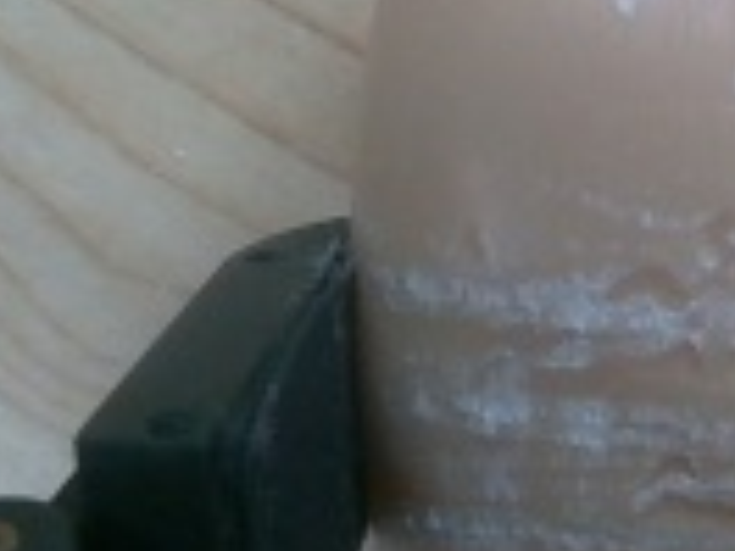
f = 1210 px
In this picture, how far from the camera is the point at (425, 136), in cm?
7.6 cm
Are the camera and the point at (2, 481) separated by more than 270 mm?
no
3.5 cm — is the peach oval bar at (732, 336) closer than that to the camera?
no
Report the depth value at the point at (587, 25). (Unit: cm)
7.0 cm
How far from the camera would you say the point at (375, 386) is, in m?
0.083 m
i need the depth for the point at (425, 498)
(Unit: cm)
7.9 cm
